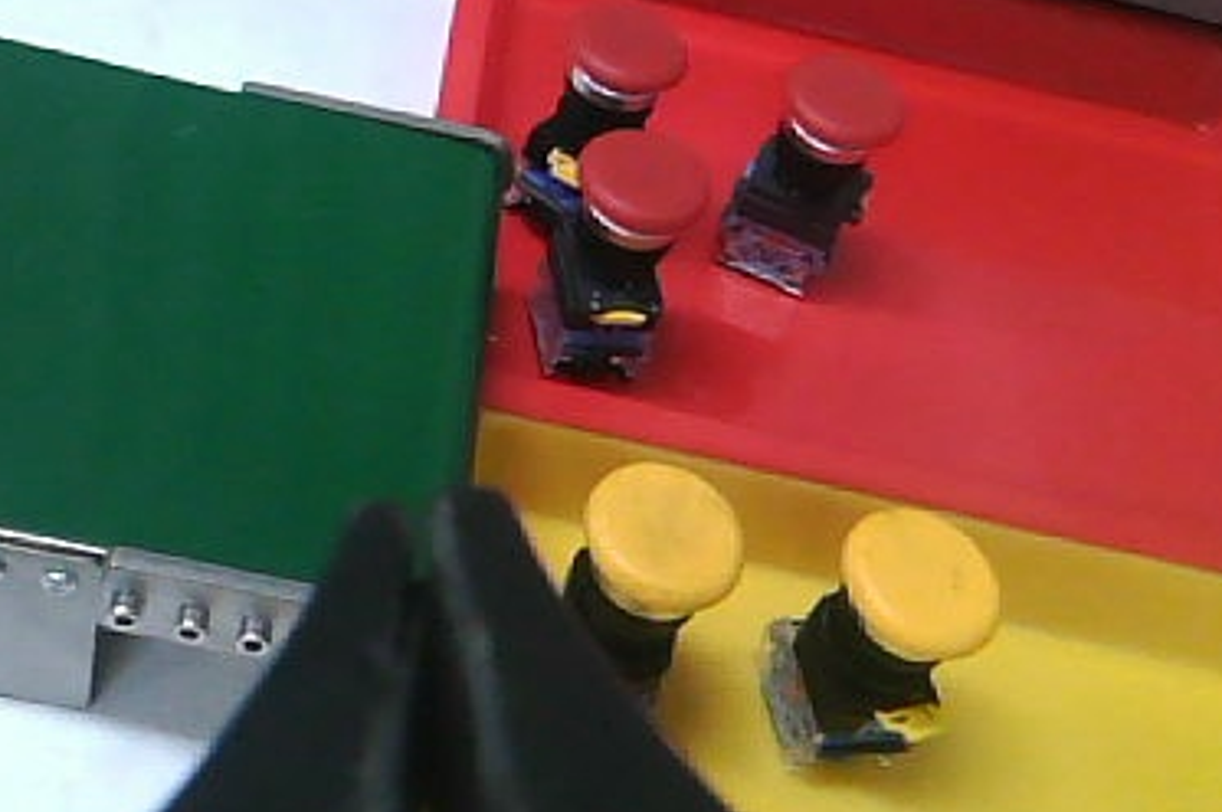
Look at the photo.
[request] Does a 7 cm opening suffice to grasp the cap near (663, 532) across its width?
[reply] yes
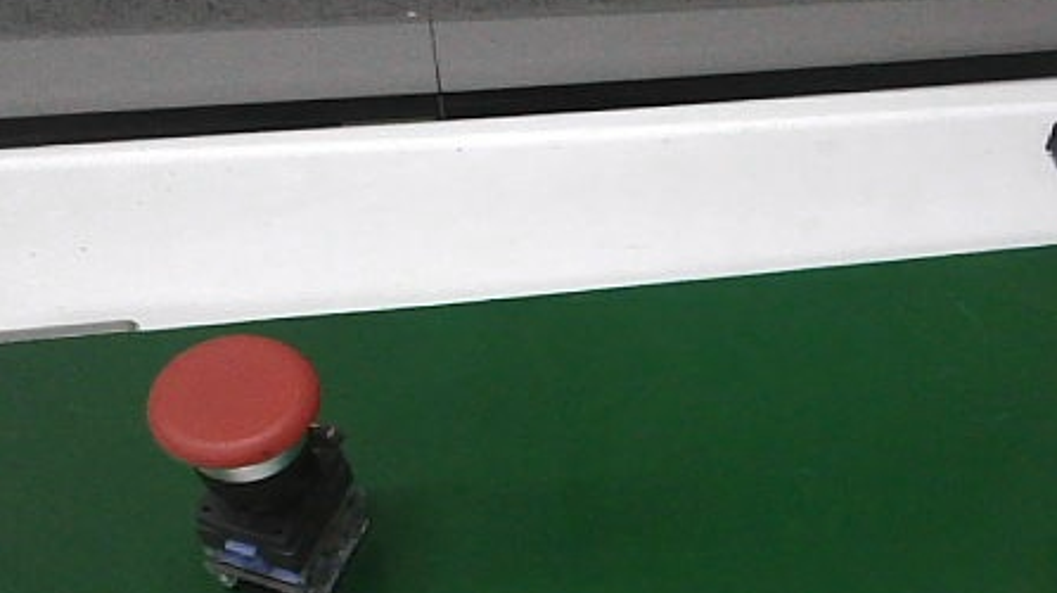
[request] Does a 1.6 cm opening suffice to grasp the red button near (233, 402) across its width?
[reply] no
